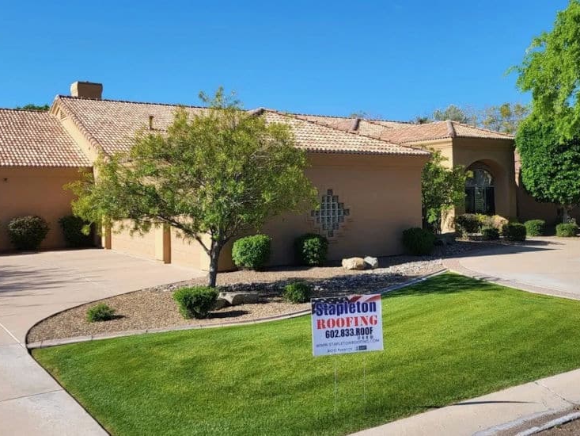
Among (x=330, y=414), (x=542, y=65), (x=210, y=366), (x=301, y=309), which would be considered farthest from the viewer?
(x=542, y=65)

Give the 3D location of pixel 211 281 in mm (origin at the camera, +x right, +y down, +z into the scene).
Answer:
(-1677, 1347, 12008)

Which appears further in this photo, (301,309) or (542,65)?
(542,65)

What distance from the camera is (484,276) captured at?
1379cm

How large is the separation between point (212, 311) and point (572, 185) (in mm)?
21496

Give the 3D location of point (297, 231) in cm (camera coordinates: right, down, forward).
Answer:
(22, 42, 1686)

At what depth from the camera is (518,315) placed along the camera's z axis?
8.86m

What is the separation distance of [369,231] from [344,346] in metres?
13.0

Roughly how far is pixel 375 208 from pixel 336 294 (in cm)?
696

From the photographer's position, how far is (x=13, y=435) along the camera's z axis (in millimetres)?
5050

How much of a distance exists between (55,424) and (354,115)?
6355cm

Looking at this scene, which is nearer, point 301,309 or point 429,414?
point 429,414

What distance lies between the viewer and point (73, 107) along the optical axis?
28338 millimetres

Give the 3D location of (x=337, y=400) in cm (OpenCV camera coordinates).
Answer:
(48, 186, 569)

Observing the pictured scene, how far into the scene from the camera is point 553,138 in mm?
26147

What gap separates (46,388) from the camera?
630 centimetres

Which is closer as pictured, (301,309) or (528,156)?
(301,309)

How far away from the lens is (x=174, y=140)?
11.3 metres

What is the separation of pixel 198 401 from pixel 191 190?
20.8 feet

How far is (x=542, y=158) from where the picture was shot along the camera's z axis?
26.9 metres

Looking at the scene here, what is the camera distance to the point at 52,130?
28.5 metres

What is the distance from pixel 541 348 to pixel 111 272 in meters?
12.4

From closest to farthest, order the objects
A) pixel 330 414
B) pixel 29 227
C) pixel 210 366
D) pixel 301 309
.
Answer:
pixel 330 414
pixel 210 366
pixel 301 309
pixel 29 227
